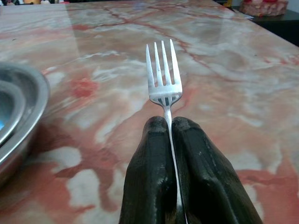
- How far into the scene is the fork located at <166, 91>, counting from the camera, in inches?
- about 5.0 inches
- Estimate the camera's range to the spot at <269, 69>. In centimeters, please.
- about 26.2 centimeters
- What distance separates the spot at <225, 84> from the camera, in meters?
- about 0.233 meters
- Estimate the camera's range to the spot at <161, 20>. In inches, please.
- about 18.8 inches
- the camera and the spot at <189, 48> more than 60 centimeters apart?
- no
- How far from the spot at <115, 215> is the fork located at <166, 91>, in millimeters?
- about 85 millimeters
